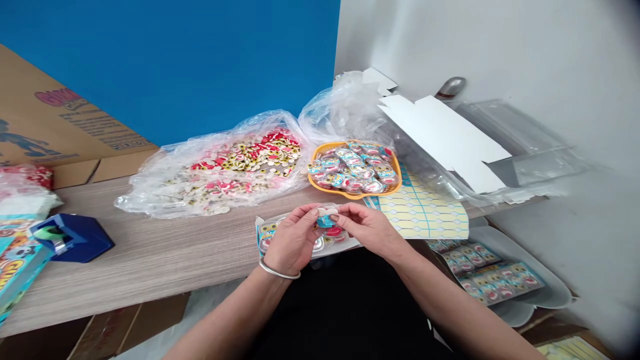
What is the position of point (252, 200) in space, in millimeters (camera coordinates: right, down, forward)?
(-178, 78, 443)

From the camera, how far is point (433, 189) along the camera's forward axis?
45.2cm

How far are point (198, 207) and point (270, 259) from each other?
34.7cm

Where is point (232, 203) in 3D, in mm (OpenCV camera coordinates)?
(-236, 89, 446)

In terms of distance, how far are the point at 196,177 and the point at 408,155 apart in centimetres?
66.5

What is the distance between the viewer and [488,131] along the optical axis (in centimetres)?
43.2

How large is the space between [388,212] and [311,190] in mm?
231

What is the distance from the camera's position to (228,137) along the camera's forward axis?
457 millimetres

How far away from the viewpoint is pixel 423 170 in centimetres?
44.6

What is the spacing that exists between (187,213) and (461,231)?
2.448 ft

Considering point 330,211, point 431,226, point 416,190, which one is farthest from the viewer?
point 416,190

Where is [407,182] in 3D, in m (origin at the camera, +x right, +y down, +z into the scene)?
(0.292, 0.012, 0.494)

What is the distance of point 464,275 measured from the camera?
55.8cm

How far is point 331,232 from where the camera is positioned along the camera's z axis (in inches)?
10.83

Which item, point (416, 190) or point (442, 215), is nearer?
point (442, 215)

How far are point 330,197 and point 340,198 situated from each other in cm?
3.1

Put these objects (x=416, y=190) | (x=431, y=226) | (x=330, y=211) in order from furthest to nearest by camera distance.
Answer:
(x=416, y=190)
(x=431, y=226)
(x=330, y=211)

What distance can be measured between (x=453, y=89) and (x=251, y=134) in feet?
2.42

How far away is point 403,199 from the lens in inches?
17.78

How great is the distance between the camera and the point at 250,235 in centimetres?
40.0

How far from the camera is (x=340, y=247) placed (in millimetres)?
331
